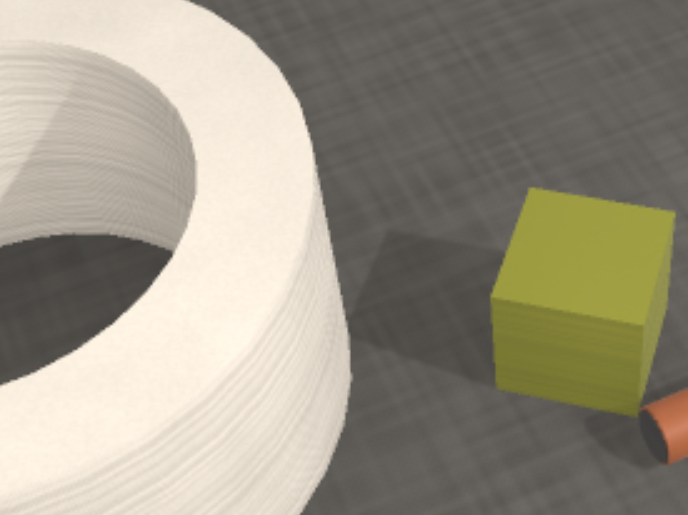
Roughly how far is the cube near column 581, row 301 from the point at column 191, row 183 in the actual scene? It comes to 0.071 m.
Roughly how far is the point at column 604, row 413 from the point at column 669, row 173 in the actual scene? It comes to 0.059 m.
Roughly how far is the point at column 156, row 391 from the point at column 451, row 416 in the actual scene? It comes to 0.067 m.
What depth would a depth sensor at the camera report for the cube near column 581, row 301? 0.229 m, roughly.
